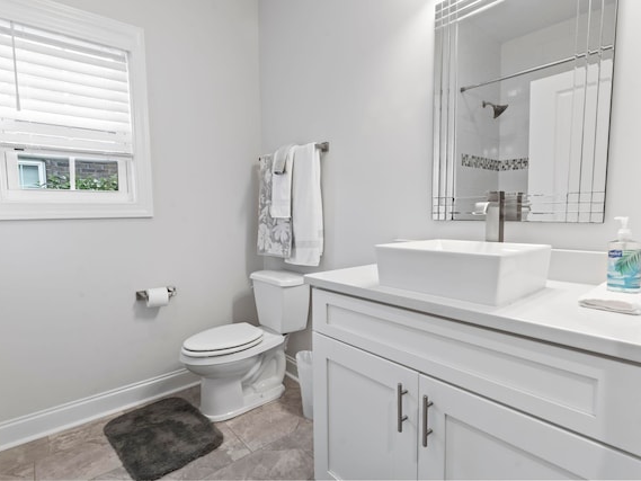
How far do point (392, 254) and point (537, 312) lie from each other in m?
0.39

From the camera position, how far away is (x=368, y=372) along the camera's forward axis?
1123 mm

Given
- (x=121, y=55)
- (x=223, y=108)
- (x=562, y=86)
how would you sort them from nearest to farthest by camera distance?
1. (x=562, y=86)
2. (x=121, y=55)
3. (x=223, y=108)

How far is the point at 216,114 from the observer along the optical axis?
229 centimetres

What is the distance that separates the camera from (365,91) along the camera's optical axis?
1.75 m

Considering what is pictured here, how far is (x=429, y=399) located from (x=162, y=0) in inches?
94.3

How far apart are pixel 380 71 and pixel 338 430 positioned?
152 centimetres

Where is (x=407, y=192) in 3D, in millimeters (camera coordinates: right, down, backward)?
(385, -216, -1609)

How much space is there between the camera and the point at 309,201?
6.48 feet

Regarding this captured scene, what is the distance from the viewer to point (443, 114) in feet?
4.79

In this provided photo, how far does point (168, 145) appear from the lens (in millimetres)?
2109

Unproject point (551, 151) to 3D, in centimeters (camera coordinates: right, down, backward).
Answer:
(76, -29, -120)

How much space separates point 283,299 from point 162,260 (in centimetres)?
76

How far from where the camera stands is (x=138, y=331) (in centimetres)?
206

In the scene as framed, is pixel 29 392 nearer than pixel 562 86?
No

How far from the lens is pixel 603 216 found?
1.10 meters

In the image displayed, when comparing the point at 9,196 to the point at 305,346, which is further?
the point at 305,346

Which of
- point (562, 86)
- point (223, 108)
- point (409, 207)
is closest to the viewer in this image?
point (562, 86)

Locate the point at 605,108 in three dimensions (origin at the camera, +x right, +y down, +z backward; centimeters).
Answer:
(84, -39, -107)

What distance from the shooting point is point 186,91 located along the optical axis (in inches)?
84.8

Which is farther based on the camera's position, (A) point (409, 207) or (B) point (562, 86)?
(A) point (409, 207)

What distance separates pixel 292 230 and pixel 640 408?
165 cm

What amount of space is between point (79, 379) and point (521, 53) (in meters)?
2.48
